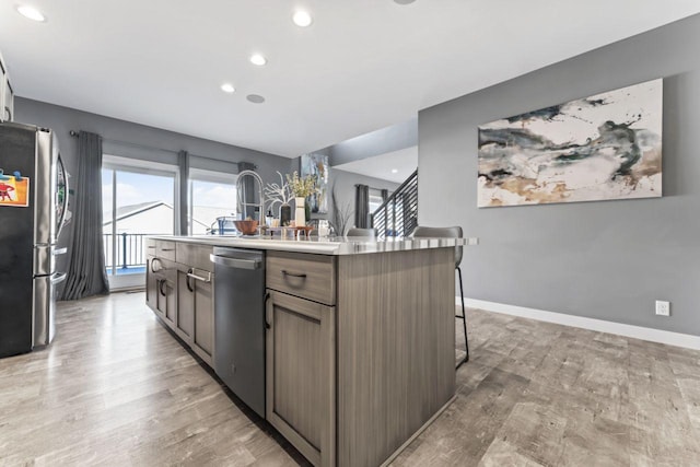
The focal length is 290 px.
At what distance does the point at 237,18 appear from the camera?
242cm

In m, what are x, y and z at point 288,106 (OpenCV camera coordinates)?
(-0.88, -1.80, 4.12)

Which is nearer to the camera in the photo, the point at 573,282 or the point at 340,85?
the point at 573,282

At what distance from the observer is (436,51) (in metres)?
2.84

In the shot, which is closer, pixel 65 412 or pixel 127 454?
pixel 127 454

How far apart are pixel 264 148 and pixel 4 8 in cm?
391

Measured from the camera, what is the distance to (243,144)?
19.2ft

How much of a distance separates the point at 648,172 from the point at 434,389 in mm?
2764

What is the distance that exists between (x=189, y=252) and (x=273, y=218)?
0.66m

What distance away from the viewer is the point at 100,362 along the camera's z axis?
2.05m

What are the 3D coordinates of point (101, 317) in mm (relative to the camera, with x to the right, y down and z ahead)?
(-2693, 911, 3148)

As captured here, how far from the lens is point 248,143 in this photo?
579 centimetres

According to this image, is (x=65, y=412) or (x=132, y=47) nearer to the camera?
(x=65, y=412)

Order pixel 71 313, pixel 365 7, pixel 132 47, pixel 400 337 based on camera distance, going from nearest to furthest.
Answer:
pixel 400 337 → pixel 365 7 → pixel 132 47 → pixel 71 313

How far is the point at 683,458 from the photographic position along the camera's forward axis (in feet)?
3.86

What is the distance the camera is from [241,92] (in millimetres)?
3689

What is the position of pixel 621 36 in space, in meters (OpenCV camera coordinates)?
(2.46, -1.78, 2.63)

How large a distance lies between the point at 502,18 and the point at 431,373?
2.79m

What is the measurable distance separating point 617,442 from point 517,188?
258 centimetres

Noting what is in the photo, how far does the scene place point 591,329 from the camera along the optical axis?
281cm

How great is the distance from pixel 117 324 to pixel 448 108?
15.1 feet

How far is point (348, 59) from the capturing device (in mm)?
2994

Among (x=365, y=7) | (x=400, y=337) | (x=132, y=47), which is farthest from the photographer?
(x=132, y=47)
